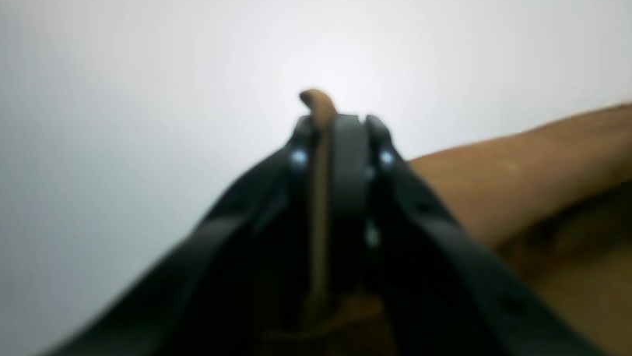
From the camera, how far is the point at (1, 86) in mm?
about 229 mm
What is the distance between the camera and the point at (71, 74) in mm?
about 229 mm
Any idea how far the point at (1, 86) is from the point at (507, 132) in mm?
about 265 mm
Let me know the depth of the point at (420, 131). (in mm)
about 208 mm
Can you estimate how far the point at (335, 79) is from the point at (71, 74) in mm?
about 141 mm
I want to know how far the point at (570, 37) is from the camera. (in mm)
about 222 mm
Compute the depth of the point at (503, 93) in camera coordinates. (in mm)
about 214 mm
